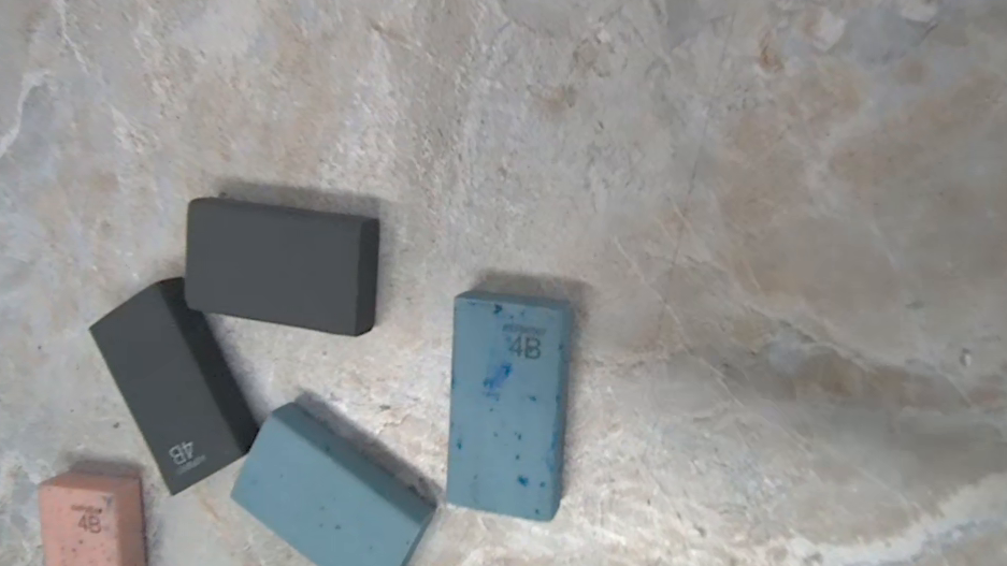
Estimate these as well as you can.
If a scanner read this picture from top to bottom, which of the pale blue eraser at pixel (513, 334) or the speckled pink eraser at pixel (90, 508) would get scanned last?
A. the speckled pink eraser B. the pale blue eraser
A. the speckled pink eraser
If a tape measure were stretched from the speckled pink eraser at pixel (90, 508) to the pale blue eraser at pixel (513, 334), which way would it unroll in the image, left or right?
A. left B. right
B. right
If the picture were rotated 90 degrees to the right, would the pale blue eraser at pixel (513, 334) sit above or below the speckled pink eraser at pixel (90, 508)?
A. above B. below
B. below
